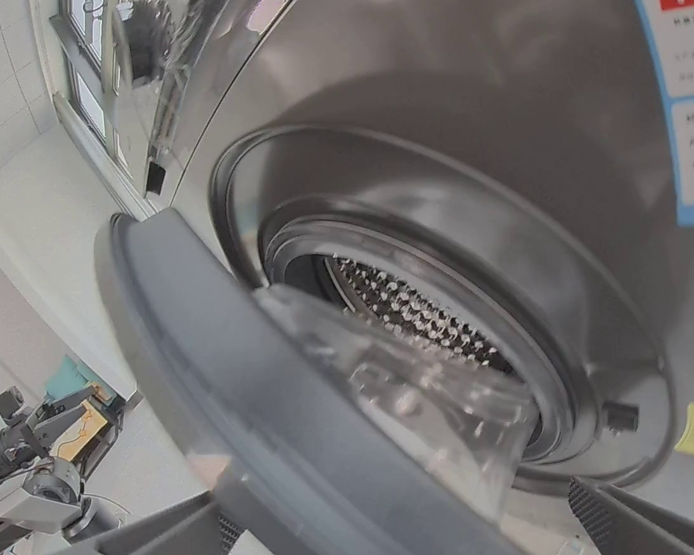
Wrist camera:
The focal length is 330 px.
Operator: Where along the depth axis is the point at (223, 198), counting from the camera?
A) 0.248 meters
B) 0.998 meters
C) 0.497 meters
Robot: A) 0.248 meters
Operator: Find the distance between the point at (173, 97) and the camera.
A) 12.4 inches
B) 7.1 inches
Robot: B) 7.1 inches
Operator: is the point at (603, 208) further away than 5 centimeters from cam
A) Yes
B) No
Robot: A) Yes
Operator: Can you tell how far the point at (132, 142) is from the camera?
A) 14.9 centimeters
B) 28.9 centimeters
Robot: B) 28.9 centimeters
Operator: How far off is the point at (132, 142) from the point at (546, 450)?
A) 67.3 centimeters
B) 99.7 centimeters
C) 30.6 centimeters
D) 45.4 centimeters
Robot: D) 45.4 centimeters
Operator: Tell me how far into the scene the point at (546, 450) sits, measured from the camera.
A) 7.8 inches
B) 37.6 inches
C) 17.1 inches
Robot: A) 7.8 inches
